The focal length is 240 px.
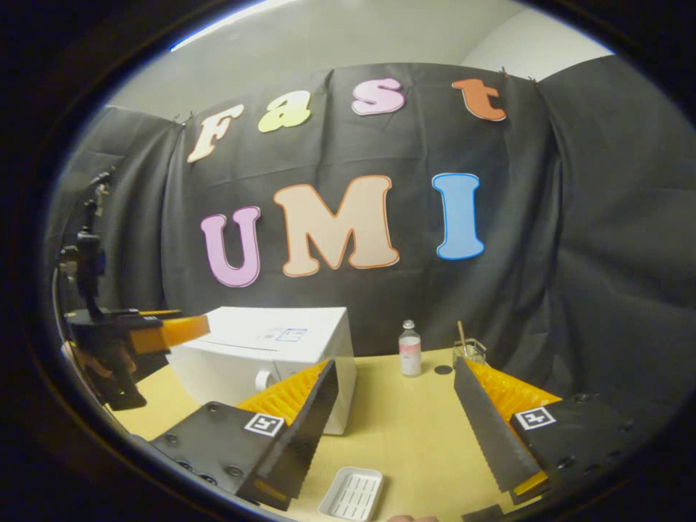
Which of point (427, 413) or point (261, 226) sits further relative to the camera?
point (261, 226)

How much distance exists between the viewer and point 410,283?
693 millimetres

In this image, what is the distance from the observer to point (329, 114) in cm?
69.0

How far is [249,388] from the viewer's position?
351mm

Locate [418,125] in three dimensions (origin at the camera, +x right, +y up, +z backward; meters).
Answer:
(0.216, 0.535, -0.648)

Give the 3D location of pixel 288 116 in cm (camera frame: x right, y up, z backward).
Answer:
(-26.5, 62.4, -71.0)

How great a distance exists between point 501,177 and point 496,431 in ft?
2.712

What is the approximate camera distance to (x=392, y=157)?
67.0 cm

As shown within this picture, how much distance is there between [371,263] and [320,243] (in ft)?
0.560

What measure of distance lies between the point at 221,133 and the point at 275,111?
0.261 metres

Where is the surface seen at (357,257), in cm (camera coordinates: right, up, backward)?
(2.9, 1.4, -70.2)

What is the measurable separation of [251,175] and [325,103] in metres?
0.413

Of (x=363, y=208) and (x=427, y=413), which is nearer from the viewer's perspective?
(x=427, y=413)

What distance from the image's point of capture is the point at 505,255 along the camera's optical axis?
2.067ft

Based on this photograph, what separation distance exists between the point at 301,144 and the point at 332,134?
111mm

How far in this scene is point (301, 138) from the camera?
2.311 feet

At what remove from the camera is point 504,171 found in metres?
0.607

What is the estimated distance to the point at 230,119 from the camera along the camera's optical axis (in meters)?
0.748

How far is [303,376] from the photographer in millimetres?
123

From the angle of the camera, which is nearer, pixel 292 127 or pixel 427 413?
pixel 427 413

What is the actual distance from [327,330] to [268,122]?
0.864 metres
